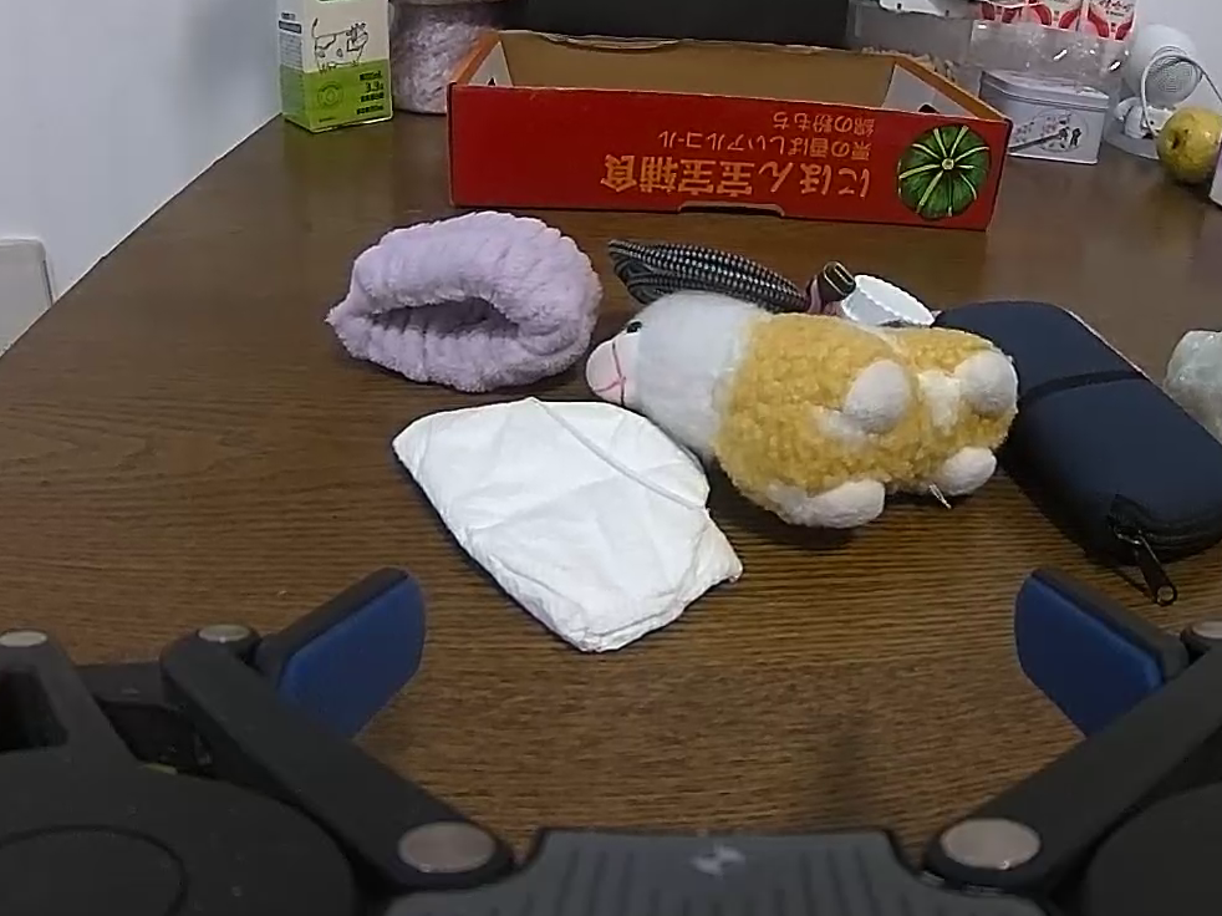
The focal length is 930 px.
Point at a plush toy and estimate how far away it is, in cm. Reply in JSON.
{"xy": [819, 413], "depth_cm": 24.6}
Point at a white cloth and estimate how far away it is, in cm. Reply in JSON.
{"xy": [576, 504], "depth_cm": 25.9}
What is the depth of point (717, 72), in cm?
70.1
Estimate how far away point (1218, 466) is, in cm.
28.0
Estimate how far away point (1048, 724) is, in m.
0.211
